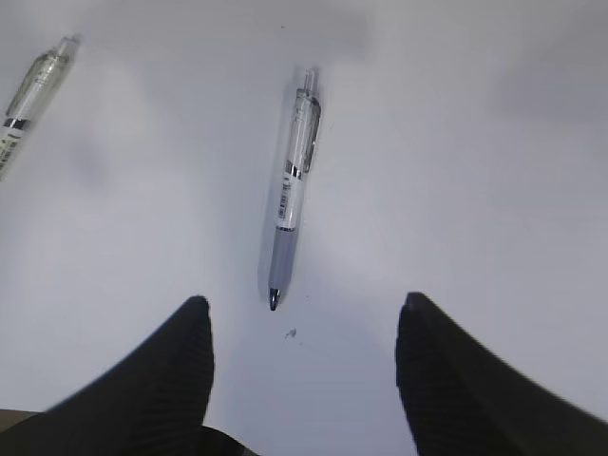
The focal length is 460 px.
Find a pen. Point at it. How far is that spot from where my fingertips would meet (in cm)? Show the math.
Where the fingertips would meet: at (302, 307), depth ≈ 12.1 cm
Pen: at (307, 109), depth ≈ 27.2 cm
Forward = object depth - fingertip depth = 27.2 - 12.1 = 15.1 cm
Right of the fingertips ≈ 0.2 cm
Down from the fingertips ≈ -8.4 cm
Distance = sqrt(forward^2 + right^2 + down^2) = sqrt(15.1^2 + 0.2^2 + (-8.4)^2) = 17.3 cm
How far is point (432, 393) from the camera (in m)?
0.093
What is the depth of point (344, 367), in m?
0.311
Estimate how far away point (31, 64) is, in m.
0.277
